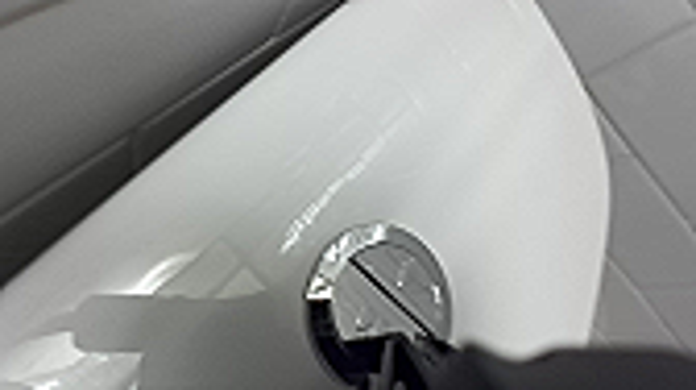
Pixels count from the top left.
In this picture, how far from the camera is the spot at pixel (660, 271)? A rough figure will do. -> 37 cm
how far away is the spot at pixel (660, 163) from the spot at pixel (689, 151)
A rough figure will do. -> 2 cm
How far into the scene is the spot at pixel (648, 89), counting from the camera? A rough figure will do. -> 29 cm
How far does the camera sit from the spot at pixel (660, 309)? A rough figure will do. -> 40 cm
How far from the camera would you say the spot at pixel (660, 163) is? A rough figure will do. -> 31 cm
